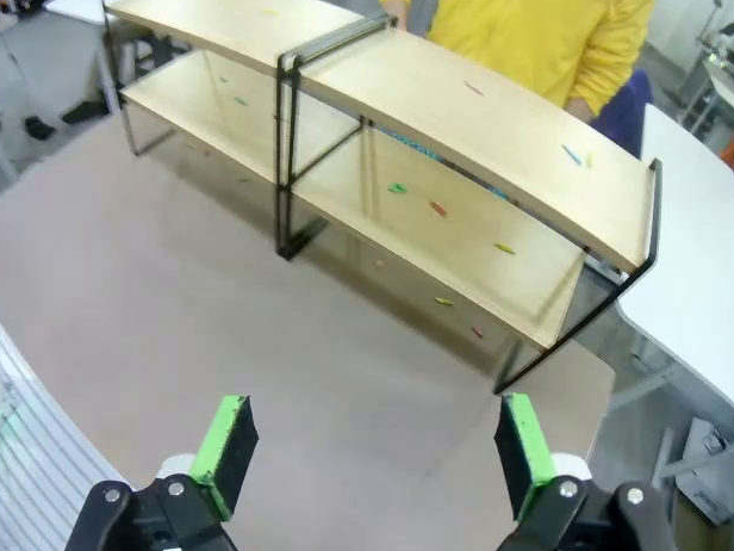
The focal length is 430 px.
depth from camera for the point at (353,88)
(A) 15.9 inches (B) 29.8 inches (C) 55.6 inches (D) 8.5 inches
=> A
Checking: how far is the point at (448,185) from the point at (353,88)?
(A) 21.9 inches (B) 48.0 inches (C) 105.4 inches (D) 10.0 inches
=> D
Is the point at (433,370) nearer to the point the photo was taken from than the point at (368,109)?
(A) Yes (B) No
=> B
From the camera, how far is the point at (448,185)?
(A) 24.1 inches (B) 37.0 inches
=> A
